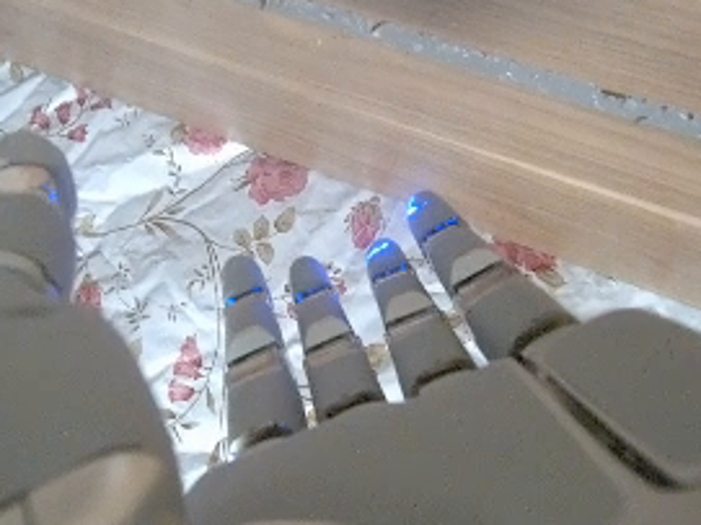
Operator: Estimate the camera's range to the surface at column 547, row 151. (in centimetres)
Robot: 33.1 centimetres
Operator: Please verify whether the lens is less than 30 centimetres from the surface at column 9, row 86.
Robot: No
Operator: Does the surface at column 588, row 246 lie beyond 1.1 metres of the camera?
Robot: No
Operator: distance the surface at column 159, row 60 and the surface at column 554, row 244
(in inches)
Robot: 13.3 inches
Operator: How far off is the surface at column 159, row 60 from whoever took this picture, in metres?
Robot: 0.436 metres
